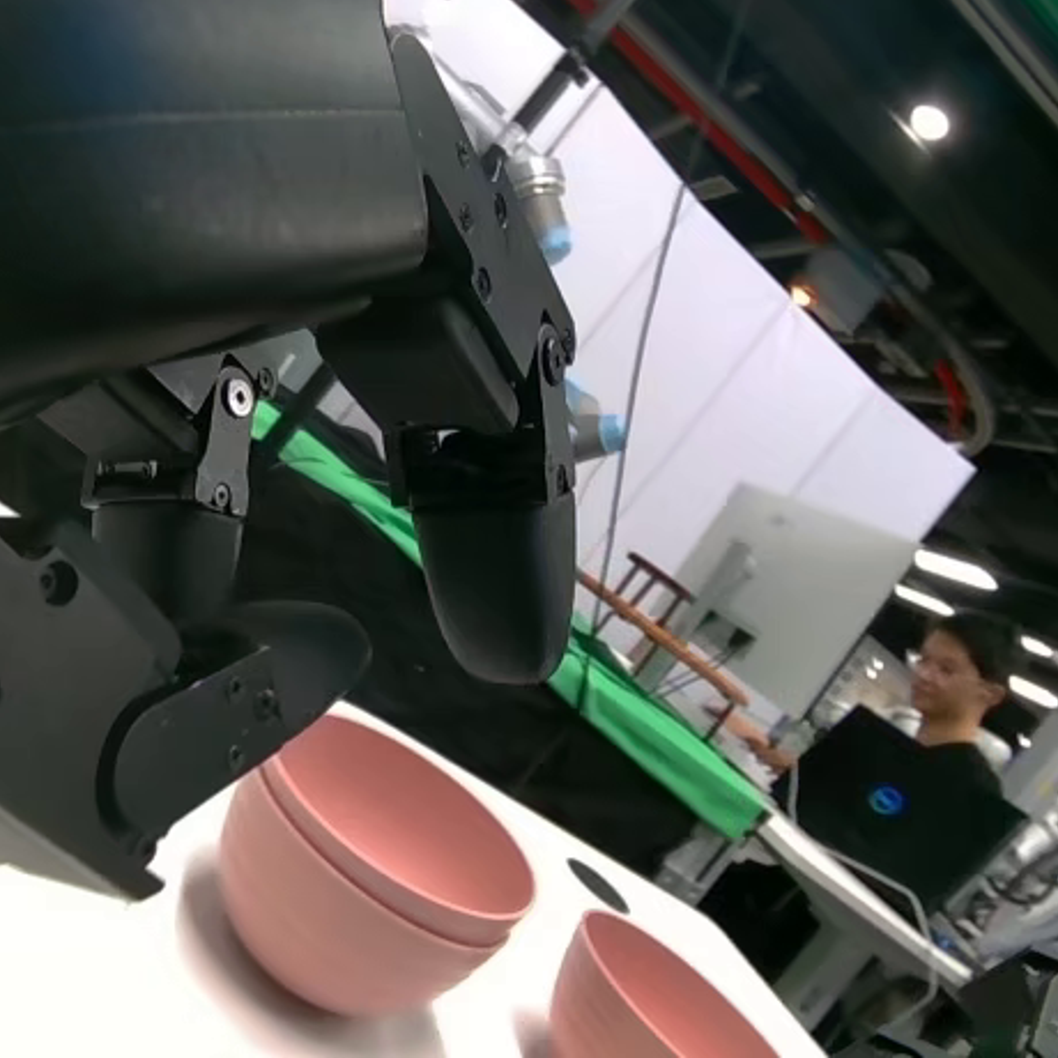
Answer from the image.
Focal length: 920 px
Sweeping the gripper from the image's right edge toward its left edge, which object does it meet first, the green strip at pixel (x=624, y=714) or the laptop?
The laptop.
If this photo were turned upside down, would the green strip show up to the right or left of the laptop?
Right.
